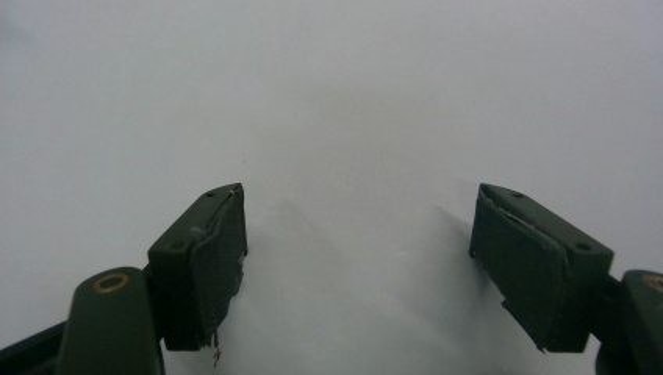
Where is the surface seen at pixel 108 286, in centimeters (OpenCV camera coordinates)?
(-4.2, 1.9, 6.3)

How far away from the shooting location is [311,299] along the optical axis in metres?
0.103

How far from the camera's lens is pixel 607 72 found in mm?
149

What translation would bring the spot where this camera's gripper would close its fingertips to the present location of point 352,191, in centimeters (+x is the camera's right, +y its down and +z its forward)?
(-0.1, -0.5, 0.8)

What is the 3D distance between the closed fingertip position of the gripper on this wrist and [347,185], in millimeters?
12

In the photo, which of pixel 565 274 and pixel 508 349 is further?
pixel 508 349

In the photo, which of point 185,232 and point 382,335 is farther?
point 382,335

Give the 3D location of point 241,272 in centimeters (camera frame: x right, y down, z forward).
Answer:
(-2.7, 2.6, 10.4)

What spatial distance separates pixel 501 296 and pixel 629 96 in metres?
0.111

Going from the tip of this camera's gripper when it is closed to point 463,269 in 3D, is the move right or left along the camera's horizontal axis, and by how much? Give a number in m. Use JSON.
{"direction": "right", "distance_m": 0.033}

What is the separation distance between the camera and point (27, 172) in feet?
0.401

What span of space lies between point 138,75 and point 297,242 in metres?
0.104

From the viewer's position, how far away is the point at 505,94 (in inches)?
5.59

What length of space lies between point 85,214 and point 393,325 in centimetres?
10.8

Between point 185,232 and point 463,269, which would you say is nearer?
point 185,232

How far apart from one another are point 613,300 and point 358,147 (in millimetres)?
87

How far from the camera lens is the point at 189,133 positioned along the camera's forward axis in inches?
5.16

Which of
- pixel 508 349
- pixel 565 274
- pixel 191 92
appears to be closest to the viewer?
pixel 565 274

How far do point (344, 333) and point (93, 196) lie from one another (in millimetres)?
98

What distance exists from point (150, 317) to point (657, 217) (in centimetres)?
15.5

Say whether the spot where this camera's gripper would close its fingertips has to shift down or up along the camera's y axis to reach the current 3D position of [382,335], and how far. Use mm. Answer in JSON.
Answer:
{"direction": "down", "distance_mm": 37}

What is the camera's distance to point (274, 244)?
0.364ft

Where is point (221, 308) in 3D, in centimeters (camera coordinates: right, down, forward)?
(-2.4, 2.7, 7.5)

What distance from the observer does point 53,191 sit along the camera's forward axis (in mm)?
119

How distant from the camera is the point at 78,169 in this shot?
12.3 cm

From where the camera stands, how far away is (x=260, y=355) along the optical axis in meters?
0.096

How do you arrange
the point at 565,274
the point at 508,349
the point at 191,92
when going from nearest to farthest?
the point at 565,274 < the point at 508,349 < the point at 191,92
